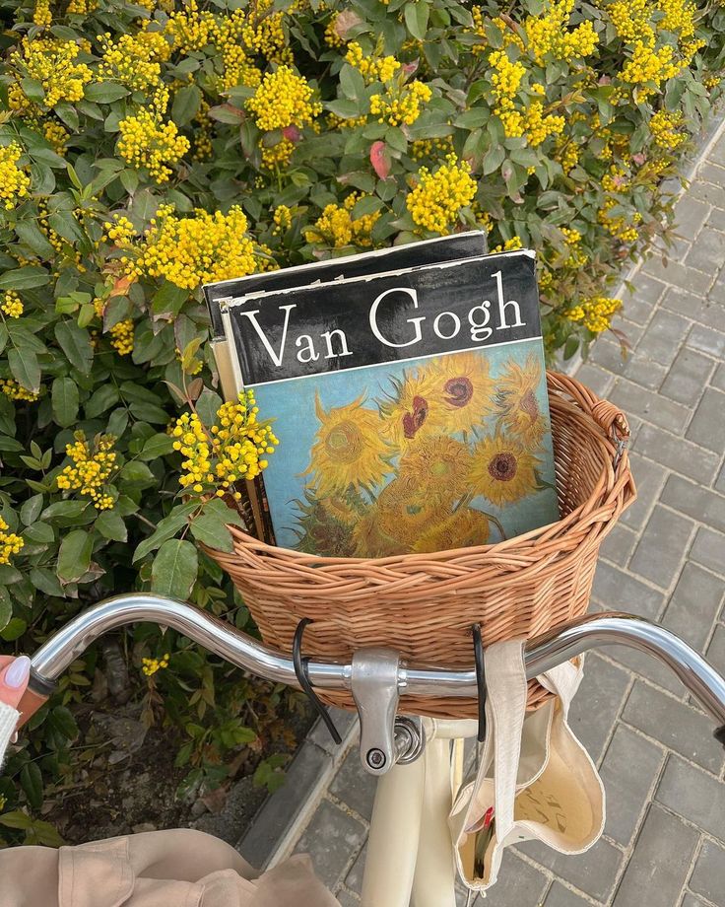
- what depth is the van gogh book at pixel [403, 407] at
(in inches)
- Roughly 38.7 in.
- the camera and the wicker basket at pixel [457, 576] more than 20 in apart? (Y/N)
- Y.
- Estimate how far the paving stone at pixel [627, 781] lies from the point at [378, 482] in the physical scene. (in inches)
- Roughly 39.0 in.
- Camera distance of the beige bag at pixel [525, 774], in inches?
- Roughly 41.0 in.
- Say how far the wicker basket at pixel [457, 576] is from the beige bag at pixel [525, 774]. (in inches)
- Roughly 10.3 in.
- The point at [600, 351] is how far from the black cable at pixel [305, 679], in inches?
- Roughly 61.9 in.
